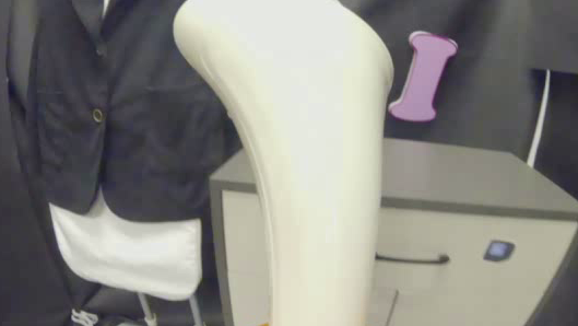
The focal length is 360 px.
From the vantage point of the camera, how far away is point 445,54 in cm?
91.7

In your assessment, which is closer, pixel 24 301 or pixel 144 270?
pixel 144 270

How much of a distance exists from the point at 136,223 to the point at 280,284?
521 mm

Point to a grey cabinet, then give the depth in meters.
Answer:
(472, 247), 0.426 meters

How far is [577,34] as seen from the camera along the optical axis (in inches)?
24.07

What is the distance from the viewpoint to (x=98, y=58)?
1.668 ft

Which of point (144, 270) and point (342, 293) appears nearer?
point (342, 293)

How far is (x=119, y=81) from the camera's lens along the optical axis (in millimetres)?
516

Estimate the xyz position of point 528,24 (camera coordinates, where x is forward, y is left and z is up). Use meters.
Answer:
(0.803, -0.679, 0.489)

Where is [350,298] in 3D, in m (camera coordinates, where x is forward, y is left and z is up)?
(0.108, -0.020, -0.050)

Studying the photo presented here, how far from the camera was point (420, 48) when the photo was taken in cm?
90.9

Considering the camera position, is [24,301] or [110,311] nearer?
[24,301]

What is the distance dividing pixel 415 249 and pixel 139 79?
1.627ft

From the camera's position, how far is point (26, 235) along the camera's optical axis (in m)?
1.15

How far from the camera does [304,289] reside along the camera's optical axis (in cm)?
10.7

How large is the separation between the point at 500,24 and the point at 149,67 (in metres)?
0.95

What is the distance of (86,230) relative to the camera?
0.58 meters

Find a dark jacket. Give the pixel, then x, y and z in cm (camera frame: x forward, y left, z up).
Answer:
(122, 72), at (51.3, 26.5, 16.9)

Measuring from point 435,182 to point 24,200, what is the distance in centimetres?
143.8
